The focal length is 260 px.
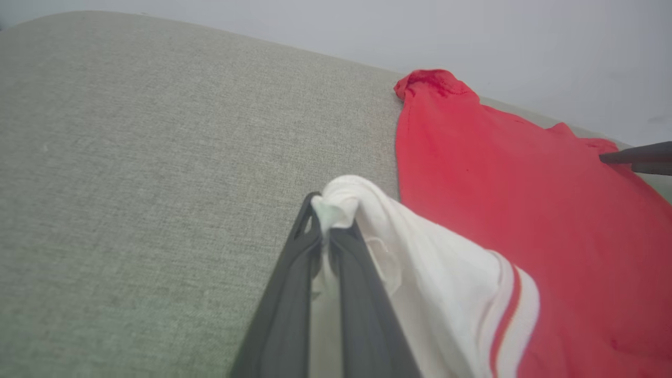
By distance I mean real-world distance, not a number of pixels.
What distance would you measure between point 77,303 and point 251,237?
0.243ft

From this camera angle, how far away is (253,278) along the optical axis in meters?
0.122

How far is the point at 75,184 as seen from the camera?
13.2cm

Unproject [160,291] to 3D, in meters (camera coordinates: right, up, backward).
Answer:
(-0.076, -0.049, -0.110)

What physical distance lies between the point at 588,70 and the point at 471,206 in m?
0.561

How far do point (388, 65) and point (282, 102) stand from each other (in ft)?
1.175

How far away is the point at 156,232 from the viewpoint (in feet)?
0.411

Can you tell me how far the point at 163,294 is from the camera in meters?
0.110

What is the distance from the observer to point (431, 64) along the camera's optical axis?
0.499 m

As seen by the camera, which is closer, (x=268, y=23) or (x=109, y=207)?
(x=109, y=207)

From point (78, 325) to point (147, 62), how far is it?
0.709 ft

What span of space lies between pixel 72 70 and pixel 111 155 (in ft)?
0.385

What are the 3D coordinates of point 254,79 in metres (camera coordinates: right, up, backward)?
(-0.074, 0.095, -0.239)

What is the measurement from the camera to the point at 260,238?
5.32 inches

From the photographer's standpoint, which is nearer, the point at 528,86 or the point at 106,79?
the point at 106,79

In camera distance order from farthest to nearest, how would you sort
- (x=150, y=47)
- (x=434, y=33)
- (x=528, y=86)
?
1. (x=528, y=86)
2. (x=434, y=33)
3. (x=150, y=47)

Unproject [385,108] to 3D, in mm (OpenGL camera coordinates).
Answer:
(50, 72, -255)

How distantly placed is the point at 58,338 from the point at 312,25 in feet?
1.670

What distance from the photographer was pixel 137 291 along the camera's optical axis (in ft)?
0.354

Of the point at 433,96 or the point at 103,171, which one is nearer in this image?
the point at 103,171

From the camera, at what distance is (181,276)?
0.380 feet

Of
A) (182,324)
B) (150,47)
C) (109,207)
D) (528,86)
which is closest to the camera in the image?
(182,324)

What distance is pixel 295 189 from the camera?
0.160 m
